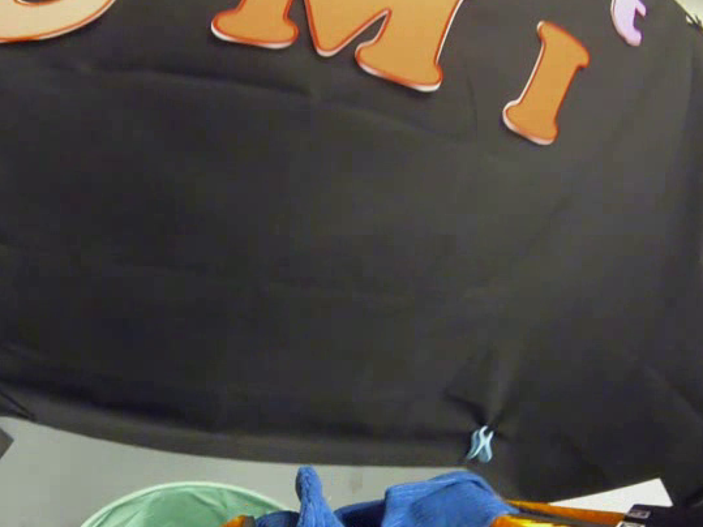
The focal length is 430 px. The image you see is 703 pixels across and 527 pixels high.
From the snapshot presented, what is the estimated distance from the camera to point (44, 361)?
755 millimetres

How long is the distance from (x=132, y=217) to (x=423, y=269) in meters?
0.505

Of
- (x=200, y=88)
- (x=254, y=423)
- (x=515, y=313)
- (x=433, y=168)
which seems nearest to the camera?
(x=200, y=88)

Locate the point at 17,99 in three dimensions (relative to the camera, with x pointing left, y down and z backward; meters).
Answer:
(0.474, -0.322, -0.440)

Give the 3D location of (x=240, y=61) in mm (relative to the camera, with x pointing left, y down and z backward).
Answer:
(132, -324, -503)

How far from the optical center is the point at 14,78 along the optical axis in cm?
41.8

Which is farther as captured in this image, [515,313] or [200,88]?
[515,313]

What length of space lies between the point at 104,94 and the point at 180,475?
1.030m

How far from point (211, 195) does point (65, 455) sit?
2.879ft

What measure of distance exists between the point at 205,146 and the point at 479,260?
0.499m

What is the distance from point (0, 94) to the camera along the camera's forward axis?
0.423m

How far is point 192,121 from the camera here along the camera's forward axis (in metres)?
0.544

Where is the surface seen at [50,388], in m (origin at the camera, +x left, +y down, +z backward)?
(0.758, 0.336, -0.808)

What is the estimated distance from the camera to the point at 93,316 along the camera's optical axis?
2.334ft

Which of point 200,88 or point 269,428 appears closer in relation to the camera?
point 200,88

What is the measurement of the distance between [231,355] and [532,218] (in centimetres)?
66.4

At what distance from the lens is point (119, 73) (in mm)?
469

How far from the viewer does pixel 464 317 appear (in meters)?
0.805

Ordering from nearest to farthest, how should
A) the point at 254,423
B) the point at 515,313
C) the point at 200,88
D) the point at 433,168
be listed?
the point at 200,88 < the point at 433,168 < the point at 515,313 < the point at 254,423

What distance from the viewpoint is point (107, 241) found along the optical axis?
625 mm

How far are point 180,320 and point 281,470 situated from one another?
24.98 inches

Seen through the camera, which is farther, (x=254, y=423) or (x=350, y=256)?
(x=254, y=423)

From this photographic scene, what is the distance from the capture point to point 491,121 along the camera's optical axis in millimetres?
572
